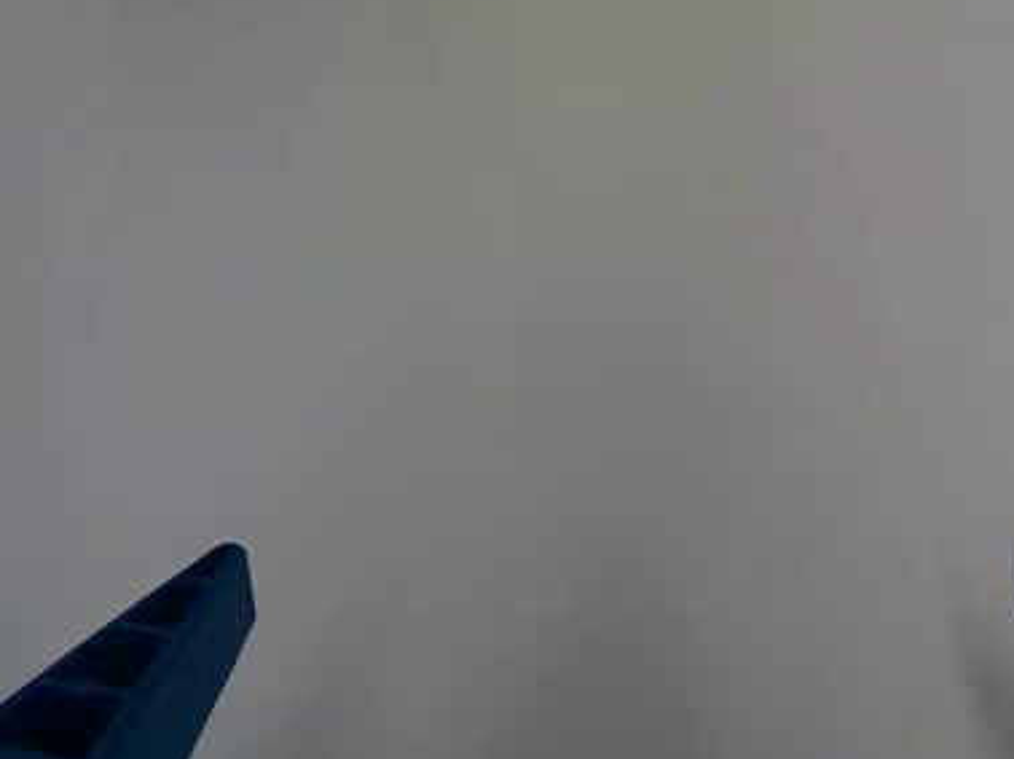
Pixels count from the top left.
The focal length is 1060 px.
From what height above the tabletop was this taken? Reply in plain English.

The lens's height over the tabletop is 16.8 cm.

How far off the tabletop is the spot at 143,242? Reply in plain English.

Relative to the tabletop, the height of the spot at 143,242 is 0.0 cm.

